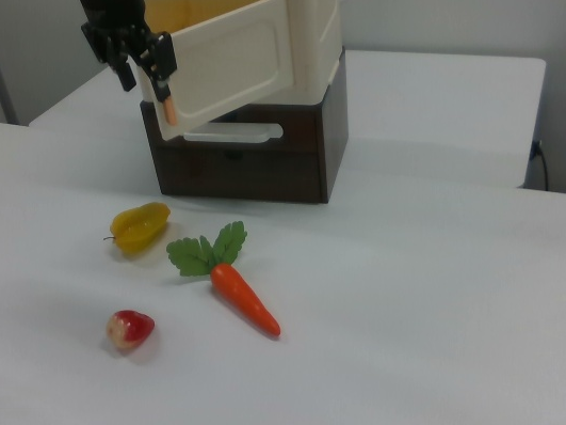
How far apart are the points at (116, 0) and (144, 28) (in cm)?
5.7
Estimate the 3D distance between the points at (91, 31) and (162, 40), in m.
0.123
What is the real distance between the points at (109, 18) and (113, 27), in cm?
1.2
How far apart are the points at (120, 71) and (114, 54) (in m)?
0.037
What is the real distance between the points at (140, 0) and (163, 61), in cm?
7.9
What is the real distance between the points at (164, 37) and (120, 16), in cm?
5.9
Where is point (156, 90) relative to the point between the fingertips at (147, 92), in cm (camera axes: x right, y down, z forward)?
1.7, 0.3, -3.8
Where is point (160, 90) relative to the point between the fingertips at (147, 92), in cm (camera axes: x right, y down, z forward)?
2.3, 0.2, -3.6
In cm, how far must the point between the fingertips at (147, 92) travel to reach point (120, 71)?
4.7
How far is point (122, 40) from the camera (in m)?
0.829
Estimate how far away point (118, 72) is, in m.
0.901
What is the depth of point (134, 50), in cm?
83.7
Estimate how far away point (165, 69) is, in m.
0.846
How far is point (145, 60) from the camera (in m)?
0.847
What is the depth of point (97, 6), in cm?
78.3
